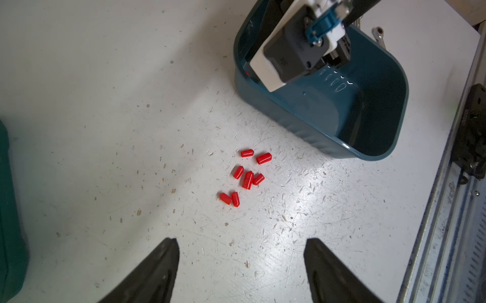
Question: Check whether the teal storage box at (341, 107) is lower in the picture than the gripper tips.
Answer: no

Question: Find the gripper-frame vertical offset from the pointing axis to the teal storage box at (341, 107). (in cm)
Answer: up by 1.6 cm

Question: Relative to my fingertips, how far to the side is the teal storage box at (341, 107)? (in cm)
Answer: right by 17.1 cm

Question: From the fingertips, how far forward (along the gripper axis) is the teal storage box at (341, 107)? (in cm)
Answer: 22.8 cm

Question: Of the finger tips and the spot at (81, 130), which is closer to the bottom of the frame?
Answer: the finger tips

